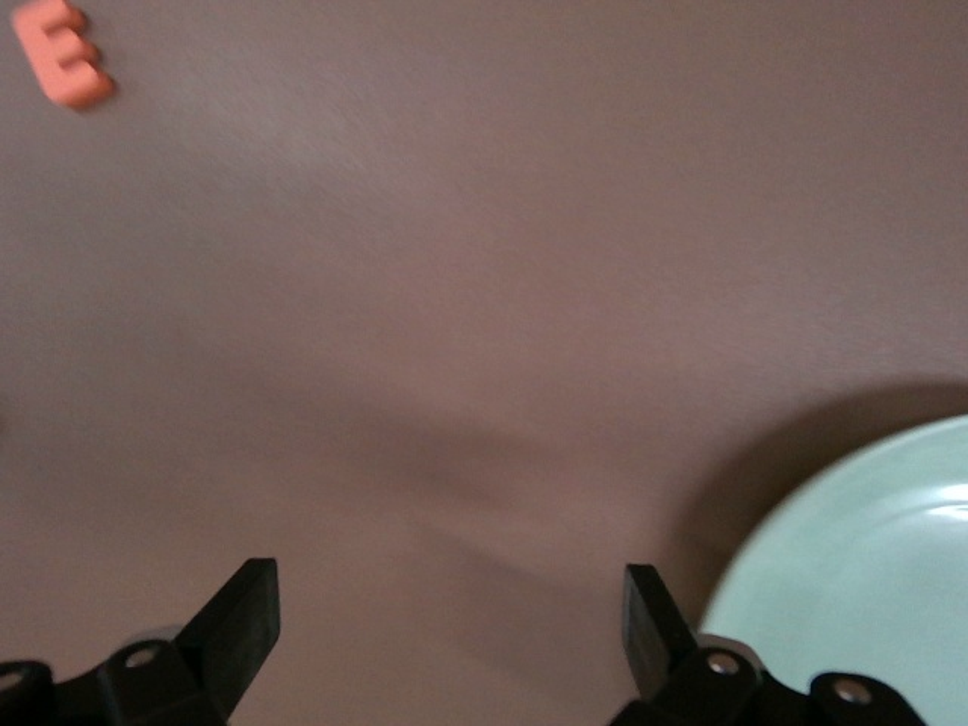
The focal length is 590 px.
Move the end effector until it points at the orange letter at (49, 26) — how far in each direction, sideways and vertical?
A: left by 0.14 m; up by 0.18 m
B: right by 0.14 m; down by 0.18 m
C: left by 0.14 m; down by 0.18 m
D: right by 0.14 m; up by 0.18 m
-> A
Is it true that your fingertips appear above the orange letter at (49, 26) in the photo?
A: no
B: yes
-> A
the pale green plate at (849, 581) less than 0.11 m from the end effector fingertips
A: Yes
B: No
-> B
